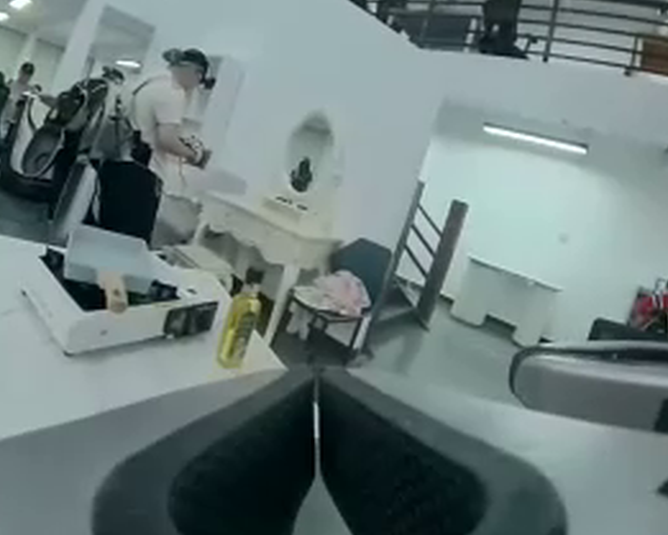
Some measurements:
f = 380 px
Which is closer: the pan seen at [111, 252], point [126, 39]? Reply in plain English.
Between the pan seen at [111, 252] and point [126, 39], the lens is nearest to the pan seen at [111, 252].
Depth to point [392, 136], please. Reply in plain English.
Measured from the camera, point [392, 136] is 8.1 feet away.
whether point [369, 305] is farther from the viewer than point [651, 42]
No
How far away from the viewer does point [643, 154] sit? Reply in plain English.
From where the picture was taken, point [643, 154] is about 12.3 feet away.
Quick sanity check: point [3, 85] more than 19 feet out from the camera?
No
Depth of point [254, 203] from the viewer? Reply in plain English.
Measured from the camera, point [254, 203] is 9.0 feet away.
